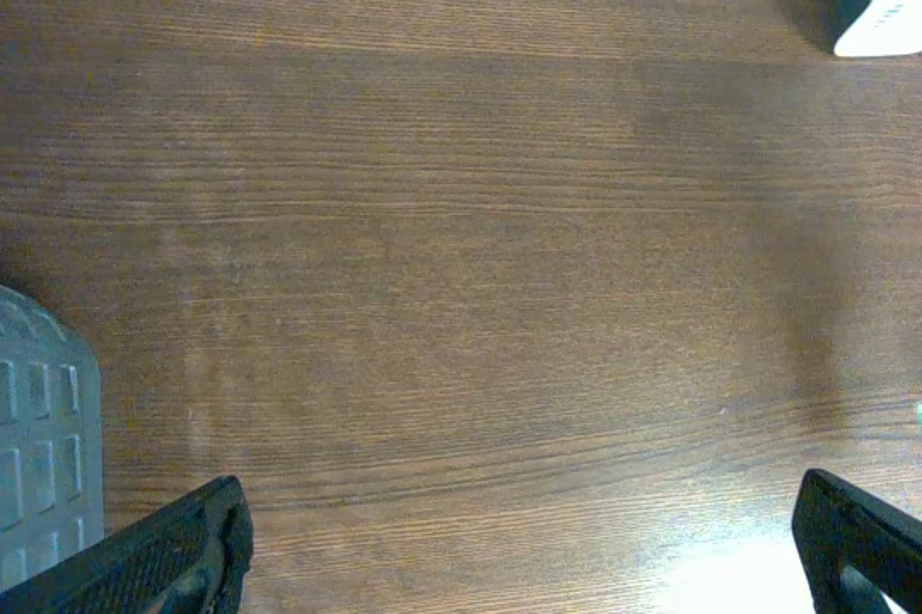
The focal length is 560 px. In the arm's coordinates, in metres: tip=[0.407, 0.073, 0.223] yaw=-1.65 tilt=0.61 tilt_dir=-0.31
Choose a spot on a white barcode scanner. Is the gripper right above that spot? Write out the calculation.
White barcode scanner: at (890, 26)
Spot straight below the gripper: (459, 417)
Error right in the picture ≈ 0.280 m
Error up in the picture ≈ 0.262 m
Picture right, in the arm's axes = (cos(yaw), sin(yaw)) = (cos(-1.65), sin(-1.65)) = (-0.079, -0.997)
Picture up, in the arm's axes = (-sin(yaw), cos(yaw)) = (0.997, -0.079)
Move = error right * picture right + error up * picture up = 0.280 * (-0.079, -0.997) + 0.262 * (0.997, -0.079) = (0.239, -0.300) m
New position = tip + move = (0.407, 0.073) + (0.239, -0.300) = (0.646, -0.227) m
Length of the move = sqrt(0.239^2 + (-0.300)^2) = 0.384 m
Lined up (within 0.02 m)? 0.384 >= 0.02, so no
